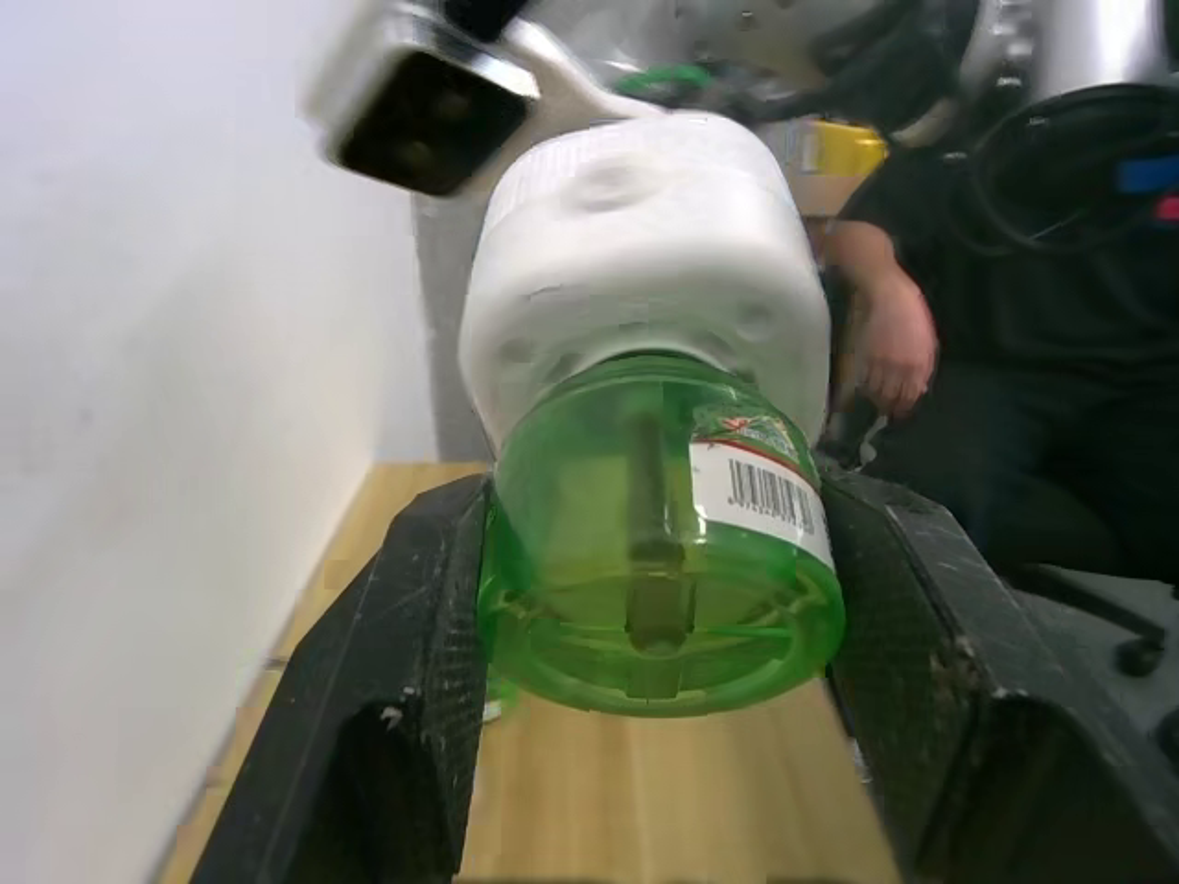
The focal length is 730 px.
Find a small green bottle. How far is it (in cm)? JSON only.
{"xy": [660, 584], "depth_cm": 7.0}
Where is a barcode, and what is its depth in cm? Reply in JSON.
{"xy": [763, 492], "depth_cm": 7.6}
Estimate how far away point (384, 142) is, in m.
0.148
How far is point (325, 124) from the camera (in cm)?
14.6
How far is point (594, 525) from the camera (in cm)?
7.3
